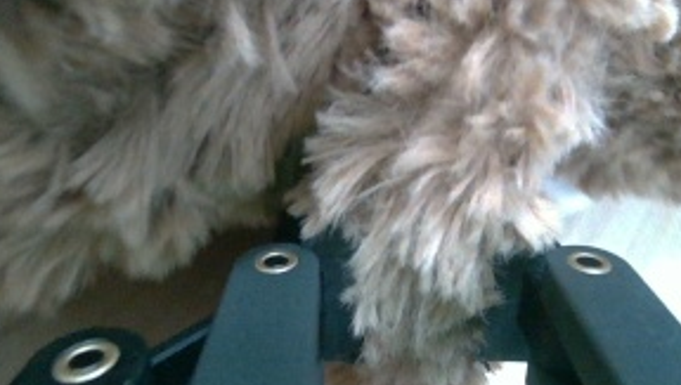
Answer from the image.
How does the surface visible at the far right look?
Pale and brightly lit
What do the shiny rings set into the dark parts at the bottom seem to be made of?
Metal
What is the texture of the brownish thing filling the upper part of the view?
Fluffy and shaggy
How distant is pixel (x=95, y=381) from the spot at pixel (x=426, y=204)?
5.0 centimeters.
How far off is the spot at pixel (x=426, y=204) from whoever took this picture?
8.0 centimeters.
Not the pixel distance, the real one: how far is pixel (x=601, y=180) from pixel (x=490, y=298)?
3.4 centimeters.
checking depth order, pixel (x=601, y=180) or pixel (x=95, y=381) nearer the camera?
Pixel (x=95, y=381).
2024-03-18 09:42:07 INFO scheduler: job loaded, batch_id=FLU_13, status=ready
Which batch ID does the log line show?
The batch ID in the log line is FLU_13.
